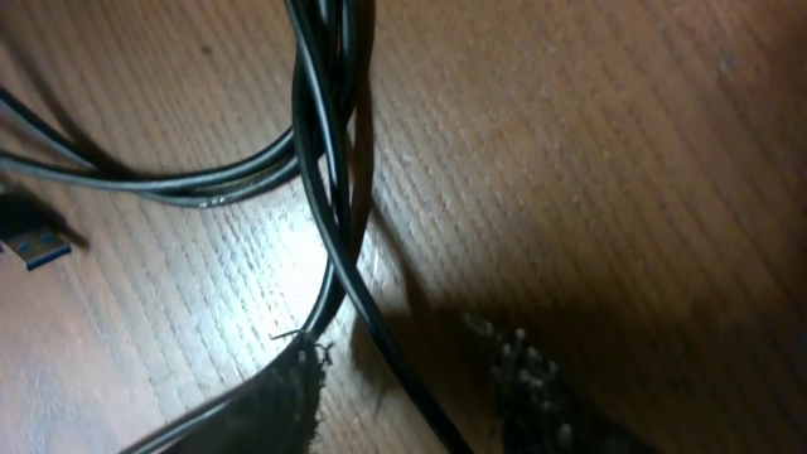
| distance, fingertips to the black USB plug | 119 millimetres |
